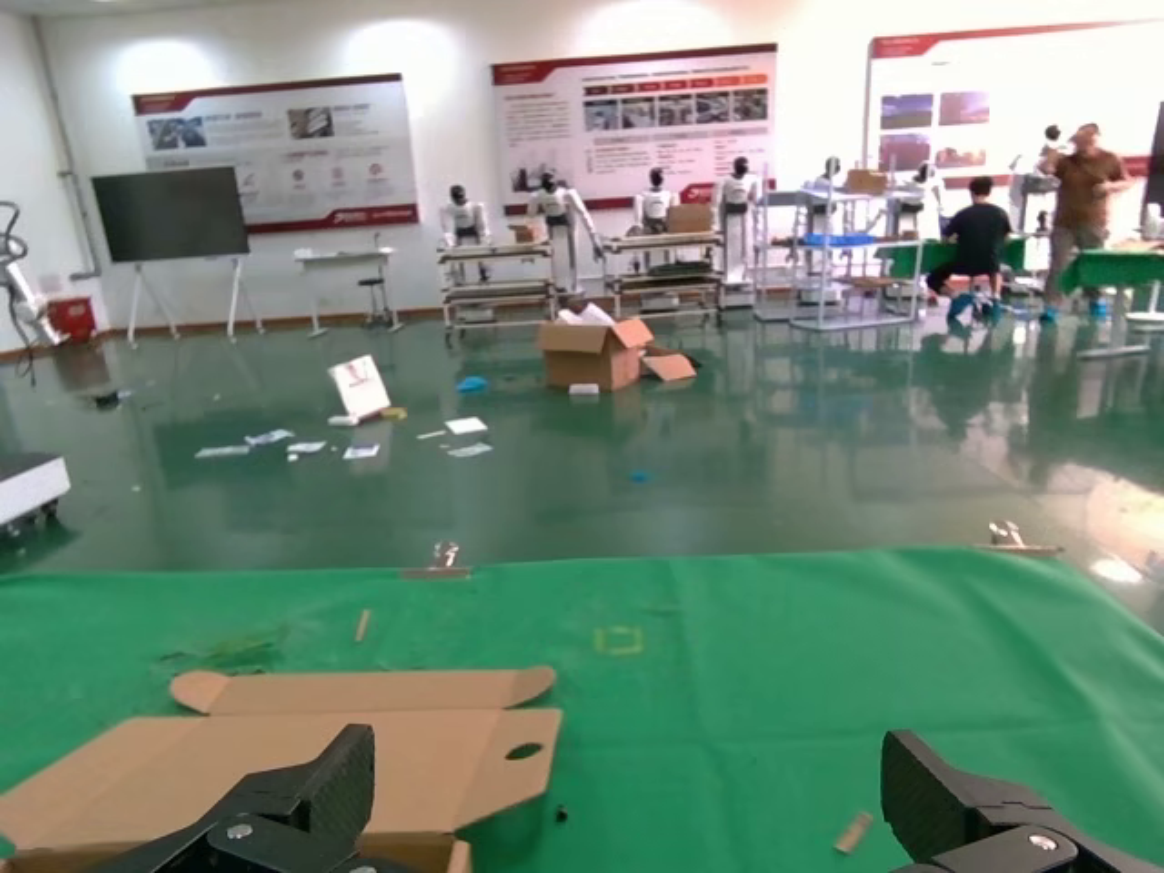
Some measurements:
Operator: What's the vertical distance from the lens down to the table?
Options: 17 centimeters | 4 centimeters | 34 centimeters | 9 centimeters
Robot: 34 centimeters
